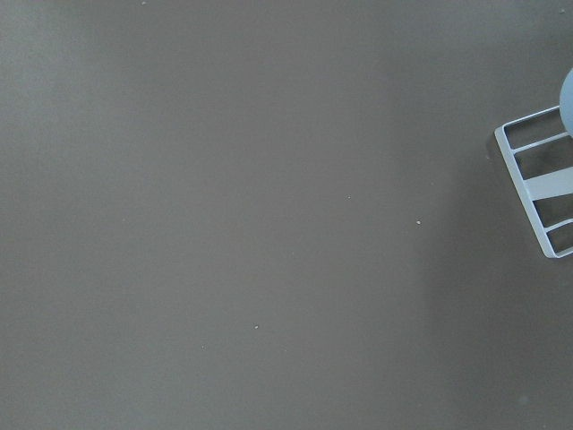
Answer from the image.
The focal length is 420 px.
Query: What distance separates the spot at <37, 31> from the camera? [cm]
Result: 40
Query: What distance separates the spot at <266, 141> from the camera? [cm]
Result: 39
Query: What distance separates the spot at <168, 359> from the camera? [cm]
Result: 37
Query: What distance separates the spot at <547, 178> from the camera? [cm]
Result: 37
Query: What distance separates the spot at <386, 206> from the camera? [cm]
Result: 39
